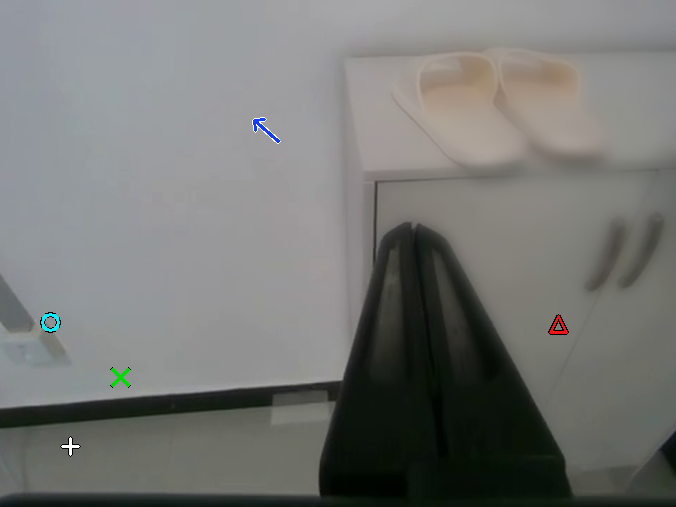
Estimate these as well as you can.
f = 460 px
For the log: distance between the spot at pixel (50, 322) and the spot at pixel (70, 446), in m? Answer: about 0.307 m
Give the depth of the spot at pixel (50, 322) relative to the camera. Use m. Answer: about 0.786 m
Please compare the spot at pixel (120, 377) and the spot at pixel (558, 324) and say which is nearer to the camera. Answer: the spot at pixel (558, 324)
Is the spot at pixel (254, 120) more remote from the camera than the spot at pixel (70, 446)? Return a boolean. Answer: false
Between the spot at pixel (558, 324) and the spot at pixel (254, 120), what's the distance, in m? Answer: about 0.438 m
